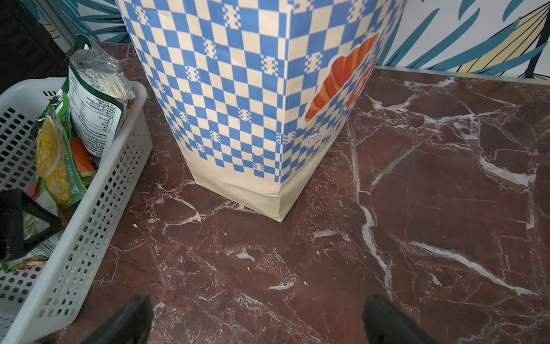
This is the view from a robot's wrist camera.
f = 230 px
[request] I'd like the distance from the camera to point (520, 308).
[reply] About 0.271 meters.
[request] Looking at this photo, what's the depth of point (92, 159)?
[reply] About 0.298 meters.
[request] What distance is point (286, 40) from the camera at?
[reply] About 0.131 meters.
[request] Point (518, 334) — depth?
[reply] About 0.260 meters.
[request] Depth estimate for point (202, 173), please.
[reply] About 0.299 meters.
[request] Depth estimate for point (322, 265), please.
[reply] About 0.297 meters.
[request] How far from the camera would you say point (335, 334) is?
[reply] About 0.261 meters.
